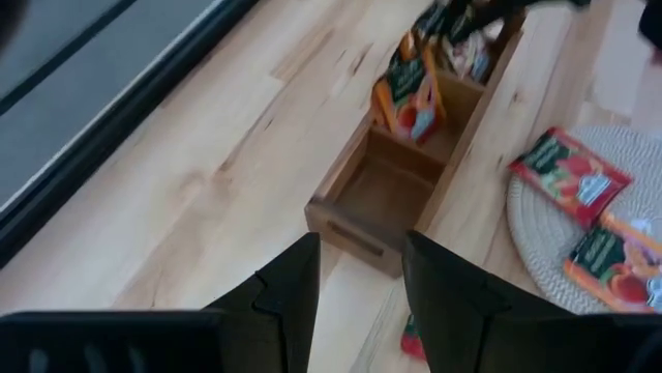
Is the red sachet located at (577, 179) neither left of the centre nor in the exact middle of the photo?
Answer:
yes
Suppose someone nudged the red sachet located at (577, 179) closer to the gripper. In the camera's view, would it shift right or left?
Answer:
left
